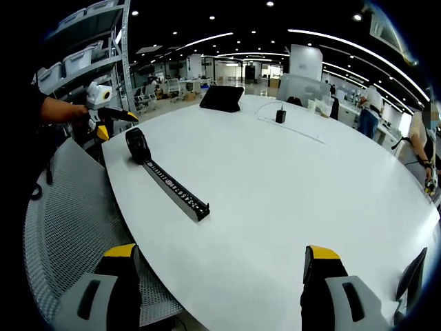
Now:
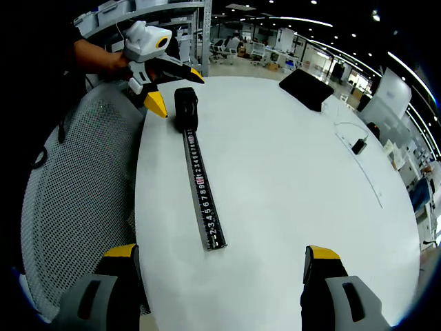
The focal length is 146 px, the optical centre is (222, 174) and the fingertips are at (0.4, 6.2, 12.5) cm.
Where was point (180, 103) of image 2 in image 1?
[133, 140]
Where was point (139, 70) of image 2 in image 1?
[94, 114]
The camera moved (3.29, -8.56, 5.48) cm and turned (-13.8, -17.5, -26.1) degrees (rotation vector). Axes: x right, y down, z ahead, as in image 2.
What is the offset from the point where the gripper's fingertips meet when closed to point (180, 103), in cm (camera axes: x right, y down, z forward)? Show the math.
In image 1: (133, 140)
Lens distortion: too large to triangulate
Estimated depth ≈ 26.5 cm
Right of the camera ≈ -8.4 cm
Down from the camera ≈ -14.5 cm
Offset = (right, down, depth) − fingertips = (-8.4, -14.5, 26.5) − (0.4, 6.2, 12.5) = (-8.8, -20.7, 14.0) cm
Would closing now pinch that exact spot? no
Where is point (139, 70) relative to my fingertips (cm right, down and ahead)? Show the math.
In image 1: (94, 114)
Lens distortion: too large to triangulate
Estimated depth ≈ 15.8 cm
Right of the camera ≈ -13.0 cm
Down from the camera ≈ -16.3 cm
Offset = (right, down, depth) − fingertips = (-13.0, -16.3, 15.8) − (0.4, 6.2, 12.5) = (-13.4, -22.5, 3.3) cm
Would closing now pinch that exact spot? no
